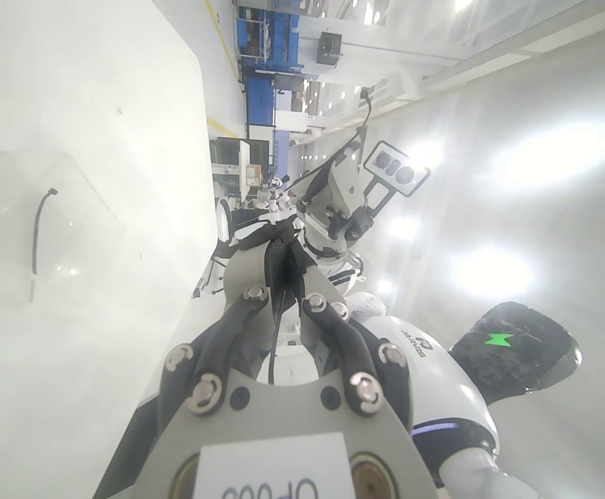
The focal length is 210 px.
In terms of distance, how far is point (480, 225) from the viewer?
11.609 feet

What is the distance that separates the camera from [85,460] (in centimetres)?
24.0

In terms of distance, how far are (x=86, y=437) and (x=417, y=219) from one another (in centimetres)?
530.2

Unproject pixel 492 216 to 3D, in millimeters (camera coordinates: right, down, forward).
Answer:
(3261, -507, 3402)

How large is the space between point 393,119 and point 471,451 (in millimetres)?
6370

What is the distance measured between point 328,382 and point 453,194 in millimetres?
5020

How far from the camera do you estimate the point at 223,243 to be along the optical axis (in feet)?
8.625

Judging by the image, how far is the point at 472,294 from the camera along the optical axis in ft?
11.896

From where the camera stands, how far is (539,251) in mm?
2942

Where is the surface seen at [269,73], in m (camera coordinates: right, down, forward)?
(-0.533, -4.267, 5.147)

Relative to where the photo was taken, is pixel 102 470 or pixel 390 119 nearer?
pixel 102 470

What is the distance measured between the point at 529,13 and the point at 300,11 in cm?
354.5

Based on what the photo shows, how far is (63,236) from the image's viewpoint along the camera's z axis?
21.3 centimetres

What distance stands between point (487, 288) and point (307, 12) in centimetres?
589.4

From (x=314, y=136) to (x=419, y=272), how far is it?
488.2 cm

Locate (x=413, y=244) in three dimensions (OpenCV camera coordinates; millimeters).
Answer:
(2694, -87, 4633)

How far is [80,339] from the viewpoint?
233mm

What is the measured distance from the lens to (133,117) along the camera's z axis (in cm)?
32.3

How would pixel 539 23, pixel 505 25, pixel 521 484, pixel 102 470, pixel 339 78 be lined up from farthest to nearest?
pixel 339 78 > pixel 505 25 > pixel 539 23 > pixel 521 484 > pixel 102 470

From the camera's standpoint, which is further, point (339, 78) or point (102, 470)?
point (339, 78)

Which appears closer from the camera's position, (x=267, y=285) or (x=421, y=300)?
(x=267, y=285)

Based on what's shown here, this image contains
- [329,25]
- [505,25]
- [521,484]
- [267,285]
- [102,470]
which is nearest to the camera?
[267,285]

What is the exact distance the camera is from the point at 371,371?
2.56 inches
